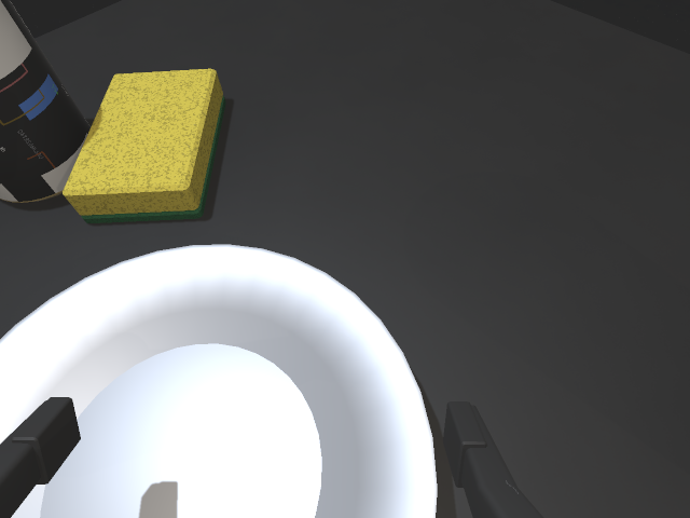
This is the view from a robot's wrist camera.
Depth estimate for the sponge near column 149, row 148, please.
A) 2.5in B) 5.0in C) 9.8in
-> C
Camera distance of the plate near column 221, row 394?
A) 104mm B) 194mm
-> B
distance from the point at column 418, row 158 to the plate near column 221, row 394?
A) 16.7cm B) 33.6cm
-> A
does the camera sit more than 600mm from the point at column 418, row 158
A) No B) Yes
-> A
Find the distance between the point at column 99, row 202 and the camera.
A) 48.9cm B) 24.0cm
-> B
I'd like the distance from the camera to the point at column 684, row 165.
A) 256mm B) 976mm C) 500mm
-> A
